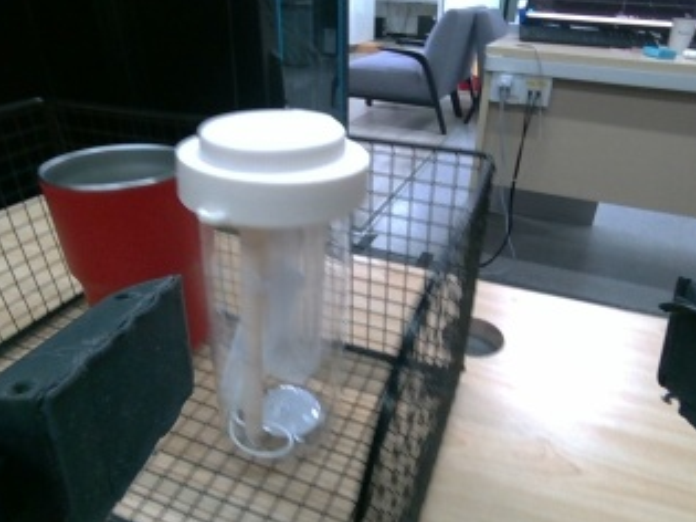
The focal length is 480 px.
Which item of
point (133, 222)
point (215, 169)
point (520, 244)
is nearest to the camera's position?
point (215, 169)

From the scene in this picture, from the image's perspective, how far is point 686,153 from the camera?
127.5cm

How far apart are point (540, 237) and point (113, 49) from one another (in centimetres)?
159.5

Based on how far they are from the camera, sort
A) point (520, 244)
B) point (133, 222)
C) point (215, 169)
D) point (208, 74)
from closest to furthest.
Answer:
point (215, 169)
point (133, 222)
point (208, 74)
point (520, 244)

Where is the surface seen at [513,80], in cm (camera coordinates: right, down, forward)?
(48.0, -52.1, 135.3)

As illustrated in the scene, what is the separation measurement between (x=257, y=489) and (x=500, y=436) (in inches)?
5.80

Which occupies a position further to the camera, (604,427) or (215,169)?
(604,427)

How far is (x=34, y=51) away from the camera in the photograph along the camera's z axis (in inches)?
47.42

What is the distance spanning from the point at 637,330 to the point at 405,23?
4931mm

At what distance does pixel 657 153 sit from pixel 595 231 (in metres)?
0.69

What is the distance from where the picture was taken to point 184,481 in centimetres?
27.1

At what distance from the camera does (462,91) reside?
3.72 meters

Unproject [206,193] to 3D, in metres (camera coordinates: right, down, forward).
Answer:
(-0.056, -0.027, 0.195)

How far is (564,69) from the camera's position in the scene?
1.29m

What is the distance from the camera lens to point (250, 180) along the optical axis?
0.19 m

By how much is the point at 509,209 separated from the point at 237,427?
1.41 meters

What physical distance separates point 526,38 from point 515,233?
0.75 meters

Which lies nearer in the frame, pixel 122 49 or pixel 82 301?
pixel 82 301

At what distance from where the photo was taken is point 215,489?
26.5cm

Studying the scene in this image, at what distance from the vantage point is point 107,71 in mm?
1388

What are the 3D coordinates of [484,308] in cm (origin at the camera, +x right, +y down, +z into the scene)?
(11.9, 4.1, 40.9)

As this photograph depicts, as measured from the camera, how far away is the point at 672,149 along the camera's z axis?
128.2 cm
